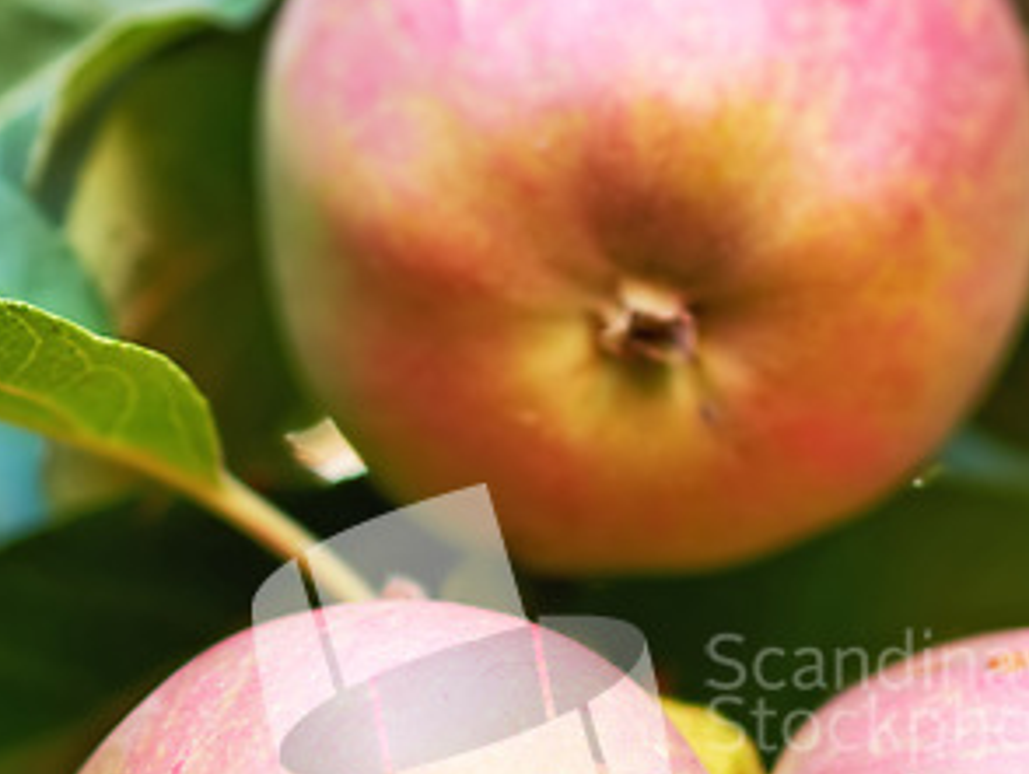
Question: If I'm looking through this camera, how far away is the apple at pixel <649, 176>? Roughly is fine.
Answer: 36 cm

